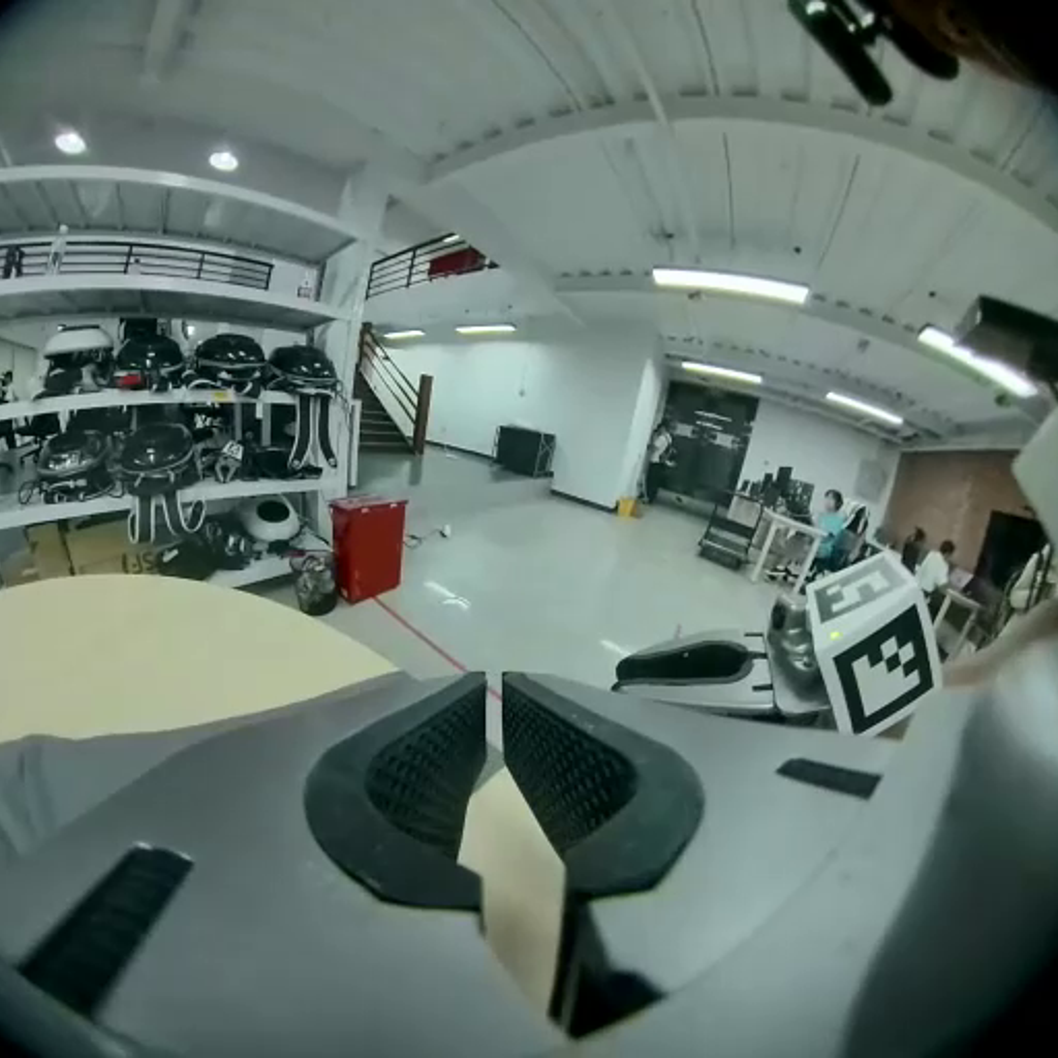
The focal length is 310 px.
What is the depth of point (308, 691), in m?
0.27
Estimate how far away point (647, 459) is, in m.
5.22
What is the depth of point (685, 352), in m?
4.13
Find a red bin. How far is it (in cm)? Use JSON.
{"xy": [366, 527], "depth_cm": 144.2}
